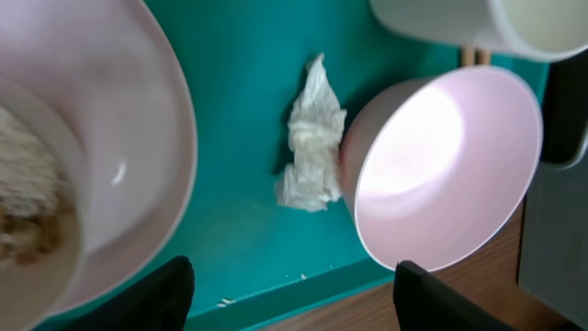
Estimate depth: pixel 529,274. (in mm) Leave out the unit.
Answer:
291
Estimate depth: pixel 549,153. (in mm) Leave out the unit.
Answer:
234
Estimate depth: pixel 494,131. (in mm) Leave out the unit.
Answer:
185
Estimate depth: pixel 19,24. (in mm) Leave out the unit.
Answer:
118
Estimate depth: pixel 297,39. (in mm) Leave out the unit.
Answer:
157
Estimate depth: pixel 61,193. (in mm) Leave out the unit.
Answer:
134
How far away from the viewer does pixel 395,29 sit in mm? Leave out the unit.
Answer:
160
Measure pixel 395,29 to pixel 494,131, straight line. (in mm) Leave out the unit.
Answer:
91
